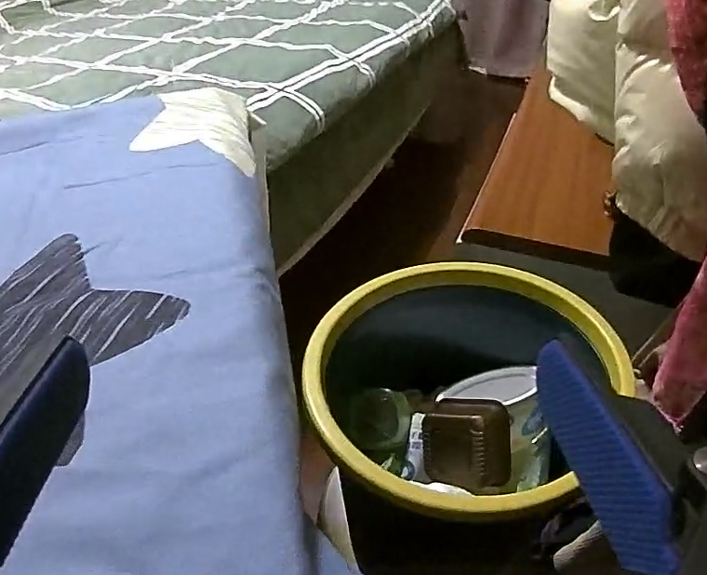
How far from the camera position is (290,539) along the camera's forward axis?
0.803ft

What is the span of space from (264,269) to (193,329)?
82mm

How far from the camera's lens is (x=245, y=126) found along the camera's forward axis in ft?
1.97

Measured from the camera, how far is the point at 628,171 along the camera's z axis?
13.77 inches

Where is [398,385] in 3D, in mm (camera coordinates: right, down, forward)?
(41, 89, 512)

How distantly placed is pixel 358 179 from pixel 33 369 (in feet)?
4.71

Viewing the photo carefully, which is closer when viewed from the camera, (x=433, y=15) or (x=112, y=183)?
(x=112, y=183)

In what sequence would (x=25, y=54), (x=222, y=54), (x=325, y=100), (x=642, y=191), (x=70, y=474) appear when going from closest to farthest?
(x=70, y=474) < (x=642, y=191) < (x=325, y=100) < (x=222, y=54) < (x=25, y=54)

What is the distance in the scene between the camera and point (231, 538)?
0.799ft

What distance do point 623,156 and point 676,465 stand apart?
324 millimetres

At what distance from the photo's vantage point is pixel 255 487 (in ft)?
0.87

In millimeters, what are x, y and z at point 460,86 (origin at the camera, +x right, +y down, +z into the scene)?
(572, -1033, 2834)

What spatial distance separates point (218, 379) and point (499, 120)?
252.4 cm

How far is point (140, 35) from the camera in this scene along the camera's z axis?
167.7cm

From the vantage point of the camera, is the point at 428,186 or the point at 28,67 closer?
the point at 28,67

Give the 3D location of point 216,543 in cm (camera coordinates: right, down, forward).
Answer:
(-6.0, 12.0, 24.0)

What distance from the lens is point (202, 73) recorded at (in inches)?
49.97

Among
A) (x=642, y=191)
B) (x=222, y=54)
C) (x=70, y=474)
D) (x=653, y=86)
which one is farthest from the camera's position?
(x=222, y=54)

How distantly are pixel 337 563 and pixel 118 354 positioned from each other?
17.9cm

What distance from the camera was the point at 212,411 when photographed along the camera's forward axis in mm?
300

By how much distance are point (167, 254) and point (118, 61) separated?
4.182 ft

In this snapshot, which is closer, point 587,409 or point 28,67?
point 587,409

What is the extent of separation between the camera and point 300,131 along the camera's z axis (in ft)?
3.60
